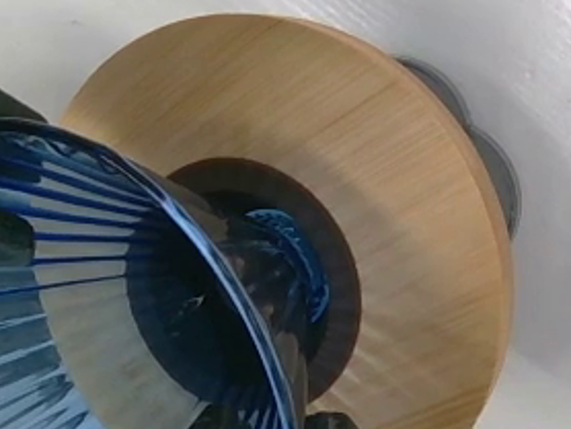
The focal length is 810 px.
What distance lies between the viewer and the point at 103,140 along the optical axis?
0.626 ft

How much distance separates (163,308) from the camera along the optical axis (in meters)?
0.195

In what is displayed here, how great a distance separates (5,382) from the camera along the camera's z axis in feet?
0.573

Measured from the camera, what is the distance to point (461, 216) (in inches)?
6.22

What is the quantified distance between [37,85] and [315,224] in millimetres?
186

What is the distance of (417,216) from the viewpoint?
0.530 ft

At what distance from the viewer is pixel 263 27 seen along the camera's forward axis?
0.551 ft

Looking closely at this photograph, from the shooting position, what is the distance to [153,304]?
194 millimetres

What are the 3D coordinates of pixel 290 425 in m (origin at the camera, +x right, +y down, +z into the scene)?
(0.001, 0.033, 0.122)

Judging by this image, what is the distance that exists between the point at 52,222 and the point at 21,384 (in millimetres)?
39

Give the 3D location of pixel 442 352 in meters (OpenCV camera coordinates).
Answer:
(0.032, 0.028, 0.164)

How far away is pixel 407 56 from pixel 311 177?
9.6 cm

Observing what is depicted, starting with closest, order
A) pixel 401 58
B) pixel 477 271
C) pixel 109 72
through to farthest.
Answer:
1. pixel 477 271
2. pixel 109 72
3. pixel 401 58

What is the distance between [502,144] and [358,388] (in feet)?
0.341

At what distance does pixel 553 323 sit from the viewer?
246 mm

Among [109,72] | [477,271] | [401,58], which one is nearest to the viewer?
[477,271]

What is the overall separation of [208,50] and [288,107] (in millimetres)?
22

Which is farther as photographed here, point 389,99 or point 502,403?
point 502,403

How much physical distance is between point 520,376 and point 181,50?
15.1 centimetres

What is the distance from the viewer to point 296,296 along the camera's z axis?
166 mm

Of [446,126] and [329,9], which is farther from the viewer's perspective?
[329,9]

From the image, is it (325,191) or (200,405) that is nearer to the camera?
(325,191)

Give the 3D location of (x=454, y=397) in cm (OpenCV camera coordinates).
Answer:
(3.5, 3.8, 16.5)
